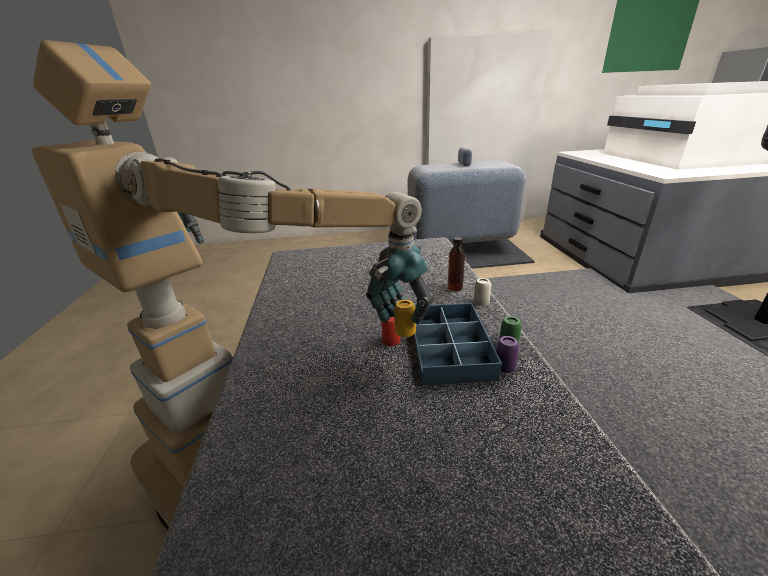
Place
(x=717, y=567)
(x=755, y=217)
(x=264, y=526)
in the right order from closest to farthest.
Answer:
(x=264, y=526) → (x=717, y=567) → (x=755, y=217)

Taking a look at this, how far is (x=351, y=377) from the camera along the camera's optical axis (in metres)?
0.977

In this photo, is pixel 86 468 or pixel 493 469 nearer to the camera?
pixel 493 469

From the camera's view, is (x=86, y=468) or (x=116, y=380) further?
(x=116, y=380)

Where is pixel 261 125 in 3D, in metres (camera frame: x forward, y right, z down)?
(3.700, -1.248, -1.656)

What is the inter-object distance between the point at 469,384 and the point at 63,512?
1.746 meters

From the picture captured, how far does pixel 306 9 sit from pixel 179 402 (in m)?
3.605

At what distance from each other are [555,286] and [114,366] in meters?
3.181

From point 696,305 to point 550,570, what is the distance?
2.844 meters

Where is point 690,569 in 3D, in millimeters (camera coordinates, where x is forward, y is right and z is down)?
(565, 477, 438)

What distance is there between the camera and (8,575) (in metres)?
1.283

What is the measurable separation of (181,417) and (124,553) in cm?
62.4

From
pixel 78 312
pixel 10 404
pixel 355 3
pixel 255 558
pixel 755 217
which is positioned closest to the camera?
pixel 255 558

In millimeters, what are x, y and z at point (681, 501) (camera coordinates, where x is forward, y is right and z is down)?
(1392, 1141, 819)

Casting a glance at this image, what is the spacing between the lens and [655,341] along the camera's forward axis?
2.254 m

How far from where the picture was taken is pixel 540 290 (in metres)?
2.872

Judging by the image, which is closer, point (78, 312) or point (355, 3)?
point (78, 312)

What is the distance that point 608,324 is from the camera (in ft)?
7.979

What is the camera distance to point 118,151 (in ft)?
2.827

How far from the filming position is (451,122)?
380.3cm

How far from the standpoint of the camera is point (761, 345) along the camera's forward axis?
7.098ft

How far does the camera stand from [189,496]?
2.298 feet

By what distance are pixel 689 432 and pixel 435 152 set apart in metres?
3.217
